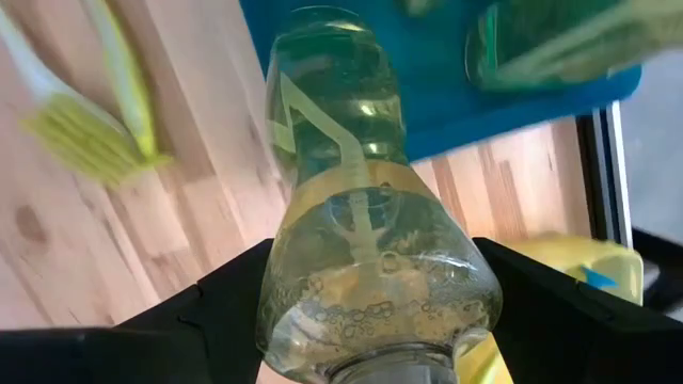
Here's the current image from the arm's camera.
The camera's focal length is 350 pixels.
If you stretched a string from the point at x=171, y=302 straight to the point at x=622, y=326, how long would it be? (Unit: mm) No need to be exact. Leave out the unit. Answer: 80
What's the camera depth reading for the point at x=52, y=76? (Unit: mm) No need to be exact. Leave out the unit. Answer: 233
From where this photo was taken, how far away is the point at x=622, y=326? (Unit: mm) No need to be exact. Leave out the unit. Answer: 56
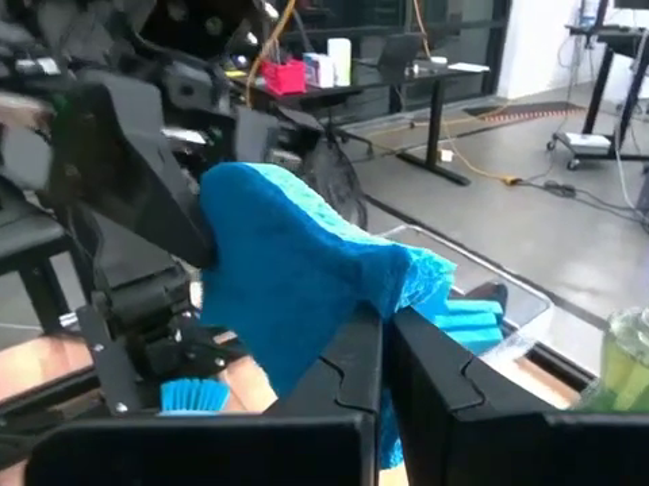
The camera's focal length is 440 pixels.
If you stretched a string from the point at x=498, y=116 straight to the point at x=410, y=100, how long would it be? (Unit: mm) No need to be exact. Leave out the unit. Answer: 939
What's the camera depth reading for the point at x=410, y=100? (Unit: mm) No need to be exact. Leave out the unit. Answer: 4595
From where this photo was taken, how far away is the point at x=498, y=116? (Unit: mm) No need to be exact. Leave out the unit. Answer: 4513
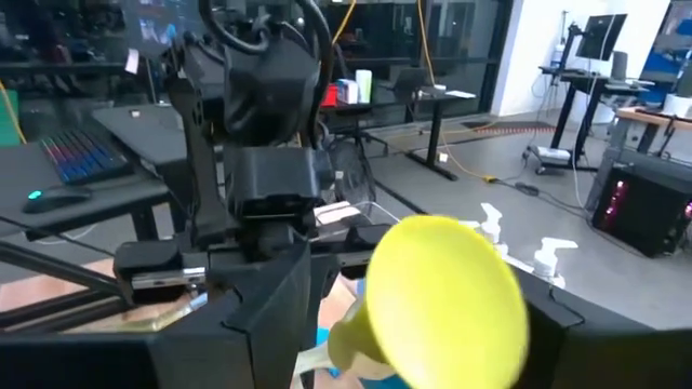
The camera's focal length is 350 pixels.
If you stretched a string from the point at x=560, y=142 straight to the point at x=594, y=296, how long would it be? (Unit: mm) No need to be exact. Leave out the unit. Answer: 2470
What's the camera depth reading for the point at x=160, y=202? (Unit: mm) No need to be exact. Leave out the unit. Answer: 925
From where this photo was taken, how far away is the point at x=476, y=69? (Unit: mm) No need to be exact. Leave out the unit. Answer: 5256
